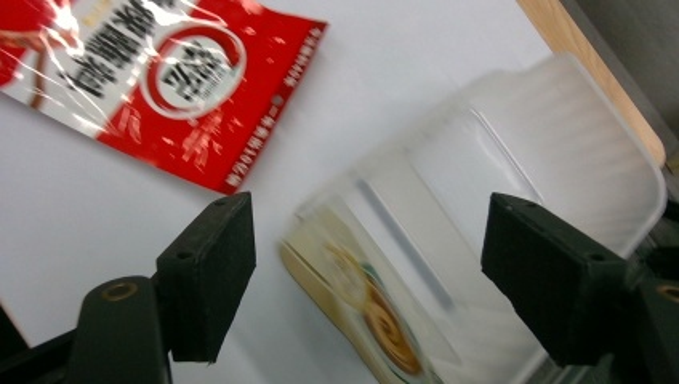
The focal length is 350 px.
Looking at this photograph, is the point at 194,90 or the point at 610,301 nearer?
the point at 610,301

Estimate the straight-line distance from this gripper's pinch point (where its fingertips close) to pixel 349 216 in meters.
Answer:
0.153

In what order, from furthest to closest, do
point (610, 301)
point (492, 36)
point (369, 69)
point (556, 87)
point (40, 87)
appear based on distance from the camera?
point (492, 36) > point (369, 69) > point (556, 87) > point (40, 87) > point (610, 301)

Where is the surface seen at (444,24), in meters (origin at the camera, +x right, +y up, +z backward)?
(0.101, 0.160, -0.331)

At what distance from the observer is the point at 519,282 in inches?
3.36

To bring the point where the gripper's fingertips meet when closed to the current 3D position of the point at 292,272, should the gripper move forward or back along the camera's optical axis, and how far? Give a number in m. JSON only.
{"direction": "forward", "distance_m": 0.128}

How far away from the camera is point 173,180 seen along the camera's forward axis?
0.237m

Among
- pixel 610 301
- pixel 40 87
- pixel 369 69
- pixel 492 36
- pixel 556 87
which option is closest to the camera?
pixel 610 301

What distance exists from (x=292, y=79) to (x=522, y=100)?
18.6 cm

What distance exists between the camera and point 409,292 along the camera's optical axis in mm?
263

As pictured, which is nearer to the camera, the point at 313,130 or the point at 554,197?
the point at 313,130

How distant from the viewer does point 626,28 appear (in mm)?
1350

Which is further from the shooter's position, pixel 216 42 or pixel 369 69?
pixel 369 69

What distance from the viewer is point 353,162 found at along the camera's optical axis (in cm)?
27.5

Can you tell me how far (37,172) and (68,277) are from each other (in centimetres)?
7.0

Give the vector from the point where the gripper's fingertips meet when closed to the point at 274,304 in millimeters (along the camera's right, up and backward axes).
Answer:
(-53, -71, -125)

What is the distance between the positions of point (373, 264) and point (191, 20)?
229 mm

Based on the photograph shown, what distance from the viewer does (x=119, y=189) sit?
227 mm

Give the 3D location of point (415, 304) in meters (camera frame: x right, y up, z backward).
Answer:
(0.058, -0.085, -0.262)

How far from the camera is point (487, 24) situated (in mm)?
346

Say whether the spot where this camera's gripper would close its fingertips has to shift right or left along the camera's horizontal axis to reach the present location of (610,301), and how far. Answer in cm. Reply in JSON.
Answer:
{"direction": "right", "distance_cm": 4.3}

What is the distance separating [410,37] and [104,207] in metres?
0.280

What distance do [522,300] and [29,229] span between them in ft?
0.869

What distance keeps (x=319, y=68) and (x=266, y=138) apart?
8.8 centimetres

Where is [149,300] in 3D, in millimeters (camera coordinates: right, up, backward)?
(-34, -19, -62)

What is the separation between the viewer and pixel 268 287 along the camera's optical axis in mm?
239

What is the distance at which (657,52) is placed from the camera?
1366 millimetres
